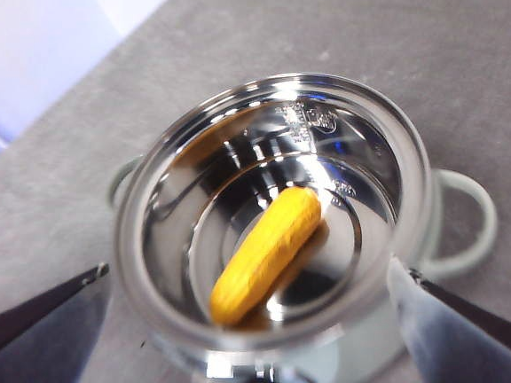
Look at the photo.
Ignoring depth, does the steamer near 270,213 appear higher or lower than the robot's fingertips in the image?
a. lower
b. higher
b
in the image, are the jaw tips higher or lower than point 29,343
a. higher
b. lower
a
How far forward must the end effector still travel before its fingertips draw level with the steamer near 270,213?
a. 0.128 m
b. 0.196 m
b
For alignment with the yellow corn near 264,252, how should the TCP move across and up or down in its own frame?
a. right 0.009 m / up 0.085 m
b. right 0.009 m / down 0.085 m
b
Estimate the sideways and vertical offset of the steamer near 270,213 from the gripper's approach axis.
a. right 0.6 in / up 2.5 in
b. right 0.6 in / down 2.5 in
b
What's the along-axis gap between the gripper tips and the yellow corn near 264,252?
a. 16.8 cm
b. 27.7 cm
a
